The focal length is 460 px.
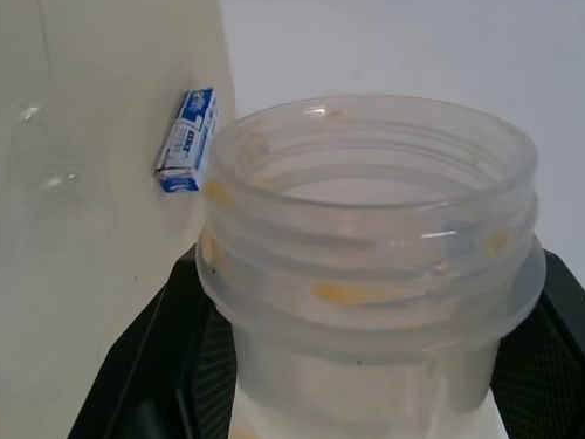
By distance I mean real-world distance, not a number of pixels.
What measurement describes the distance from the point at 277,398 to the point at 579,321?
47 mm

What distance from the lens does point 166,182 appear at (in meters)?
0.447

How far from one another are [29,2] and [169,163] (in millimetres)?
175

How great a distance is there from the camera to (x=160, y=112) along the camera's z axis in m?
0.472

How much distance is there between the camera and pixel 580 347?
60 millimetres

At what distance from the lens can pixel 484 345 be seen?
0.069 m

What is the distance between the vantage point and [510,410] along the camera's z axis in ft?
0.249

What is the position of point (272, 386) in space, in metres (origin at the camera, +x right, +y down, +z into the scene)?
(-0.003, 0.027, 0.076)

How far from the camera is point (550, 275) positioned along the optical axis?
0.230 ft

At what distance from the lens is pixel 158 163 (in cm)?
44.6

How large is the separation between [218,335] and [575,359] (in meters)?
0.049

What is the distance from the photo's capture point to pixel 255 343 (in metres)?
0.071

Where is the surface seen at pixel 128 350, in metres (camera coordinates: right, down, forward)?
(-0.022, 0.018, 0.064)

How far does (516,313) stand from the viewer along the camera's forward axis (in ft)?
0.222

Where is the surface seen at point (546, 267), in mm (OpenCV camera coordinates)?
(40, 8, 71)
